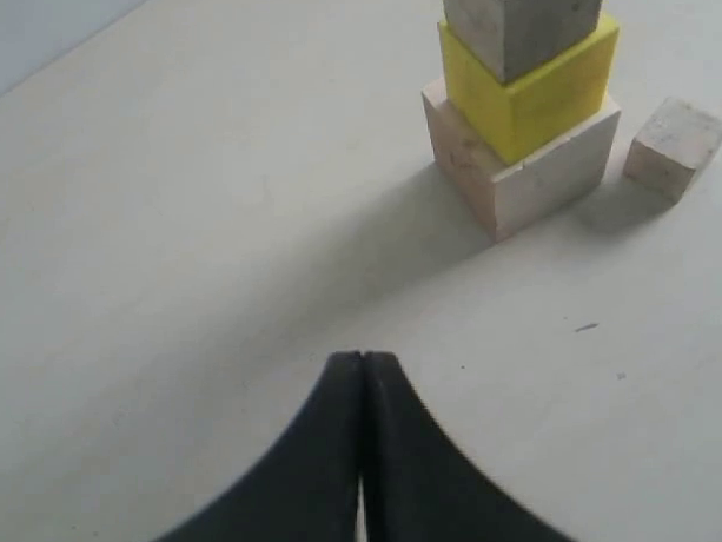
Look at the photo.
1. Along the optical axis, what's the offset from the spot at pixel (583, 410) to the spot at pixel (415, 130)? Don't use digits.
ten centimetres
2. closest to cam between the spot at pixel (445, 269) and the spot at pixel (508, 147)?
the spot at pixel (508, 147)
3. is the spot at pixel (110, 515) nearer to camera compared to the spot at pixel (701, 388)
Return a boolean.
false
